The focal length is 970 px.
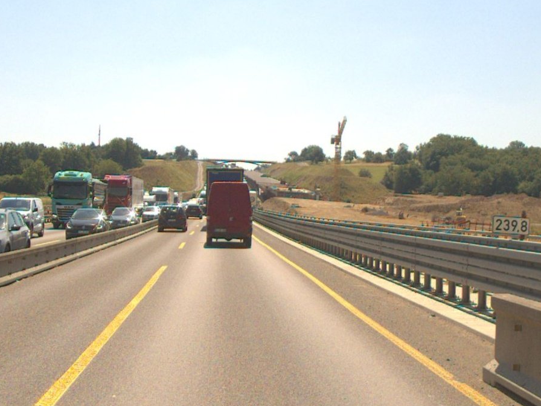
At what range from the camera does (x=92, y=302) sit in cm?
1594

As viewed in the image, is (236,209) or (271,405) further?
(236,209)

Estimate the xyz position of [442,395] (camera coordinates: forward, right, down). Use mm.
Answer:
(8518, 1490, 1584)

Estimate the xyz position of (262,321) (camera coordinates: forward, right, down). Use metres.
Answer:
(13.81, -0.11, 1.59)

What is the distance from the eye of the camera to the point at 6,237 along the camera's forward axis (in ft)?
77.2

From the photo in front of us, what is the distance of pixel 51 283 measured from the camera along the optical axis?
19745 millimetres

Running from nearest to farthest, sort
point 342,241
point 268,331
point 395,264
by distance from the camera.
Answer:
point 268,331 < point 395,264 < point 342,241

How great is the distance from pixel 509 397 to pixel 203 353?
11.5 ft

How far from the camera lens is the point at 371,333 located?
1275 centimetres

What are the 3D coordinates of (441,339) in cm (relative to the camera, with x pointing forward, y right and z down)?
(1220, 211, 161)

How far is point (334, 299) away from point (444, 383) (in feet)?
27.7

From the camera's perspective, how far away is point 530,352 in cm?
853

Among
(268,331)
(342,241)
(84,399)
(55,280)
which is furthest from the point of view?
(342,241)

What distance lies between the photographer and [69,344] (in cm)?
1093

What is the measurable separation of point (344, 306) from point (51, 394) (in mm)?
8807

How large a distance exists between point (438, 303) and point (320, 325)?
3365mm

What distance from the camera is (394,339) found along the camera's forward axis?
12057mm

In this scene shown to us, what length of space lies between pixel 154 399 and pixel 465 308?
8.48 m

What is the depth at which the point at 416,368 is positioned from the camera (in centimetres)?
984

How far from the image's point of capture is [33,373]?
912 cm

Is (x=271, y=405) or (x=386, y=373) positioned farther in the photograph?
(x=386, y=373)

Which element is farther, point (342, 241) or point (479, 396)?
point (342, 241)

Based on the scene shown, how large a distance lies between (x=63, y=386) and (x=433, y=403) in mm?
3165
